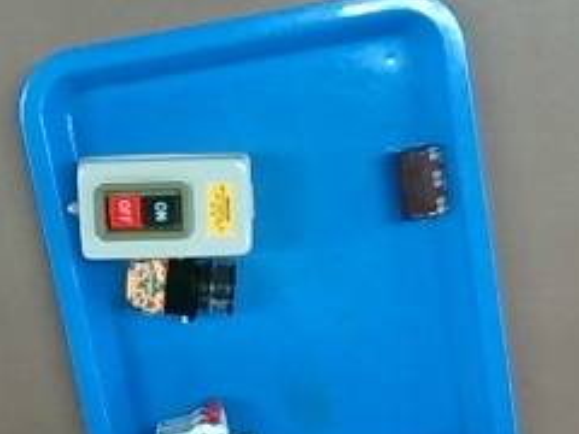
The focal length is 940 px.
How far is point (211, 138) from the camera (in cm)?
57.7
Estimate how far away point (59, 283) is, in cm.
56.2
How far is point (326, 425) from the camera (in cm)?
61.3
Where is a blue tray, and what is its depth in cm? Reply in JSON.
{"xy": [358, 358], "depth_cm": 60.4}
